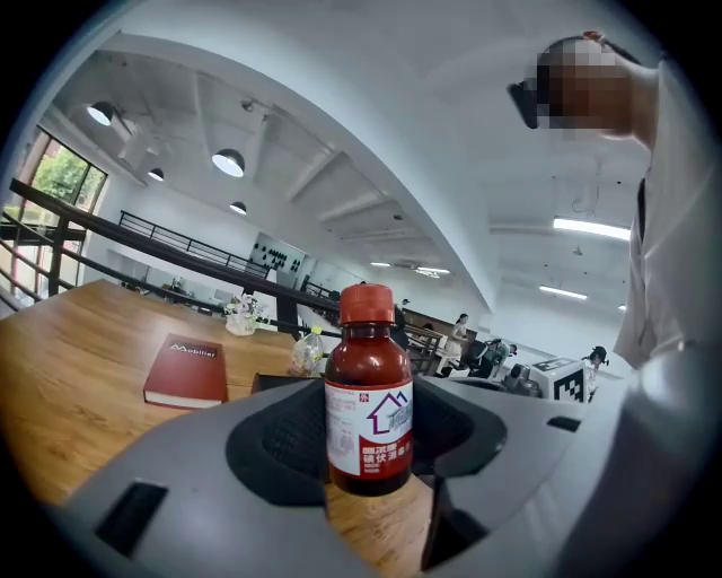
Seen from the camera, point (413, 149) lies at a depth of 1.4 m.
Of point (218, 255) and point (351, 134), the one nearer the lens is point (351, 134).
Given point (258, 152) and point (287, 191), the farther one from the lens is point (287, 191).
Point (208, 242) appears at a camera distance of 4.4 m.
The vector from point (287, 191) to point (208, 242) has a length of 3.2 m.
